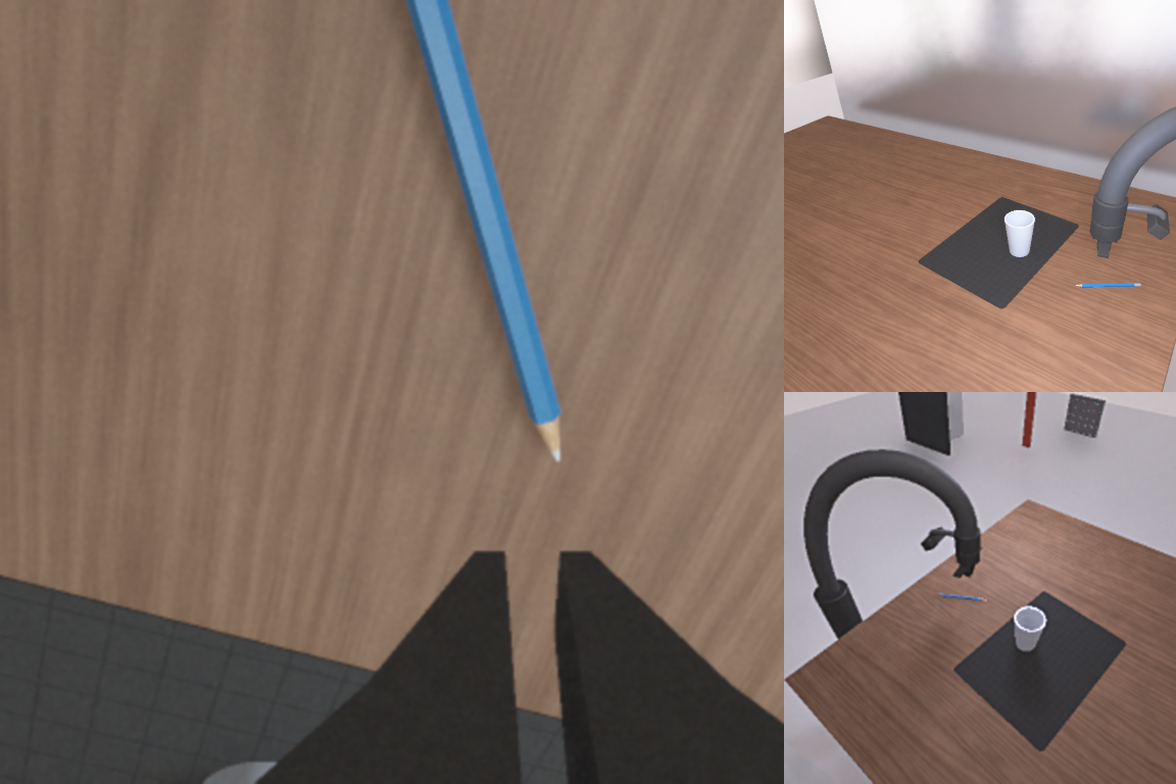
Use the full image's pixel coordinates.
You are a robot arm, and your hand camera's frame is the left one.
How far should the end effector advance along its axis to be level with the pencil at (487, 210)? approximately 8.3 centimetres
